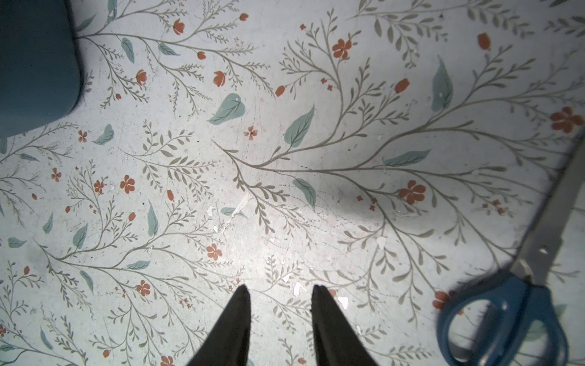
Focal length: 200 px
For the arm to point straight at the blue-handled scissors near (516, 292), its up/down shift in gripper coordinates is 27 millimeters down.
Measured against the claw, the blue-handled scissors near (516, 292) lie right.
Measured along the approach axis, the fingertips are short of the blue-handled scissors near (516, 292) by 23 millimeters.
